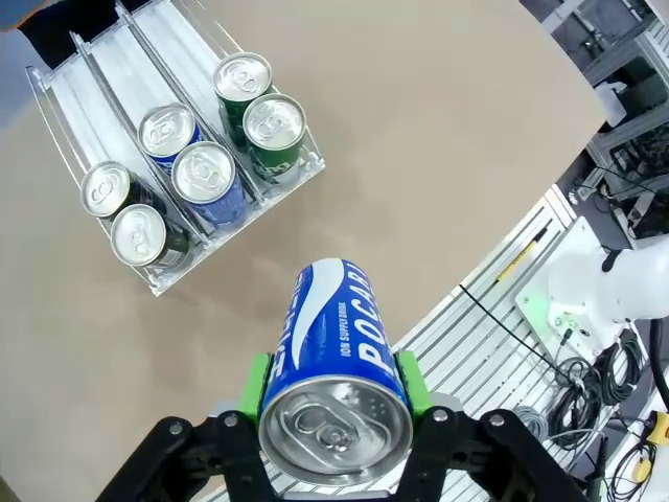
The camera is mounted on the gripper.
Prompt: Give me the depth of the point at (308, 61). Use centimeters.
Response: 45.3 cm

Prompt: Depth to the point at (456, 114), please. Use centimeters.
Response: 47.9 cm

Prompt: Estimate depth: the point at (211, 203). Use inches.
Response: 11.2 in

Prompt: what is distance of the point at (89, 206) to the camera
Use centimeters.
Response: 28.0 cm

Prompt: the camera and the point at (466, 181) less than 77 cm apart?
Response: yes

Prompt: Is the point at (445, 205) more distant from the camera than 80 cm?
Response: no

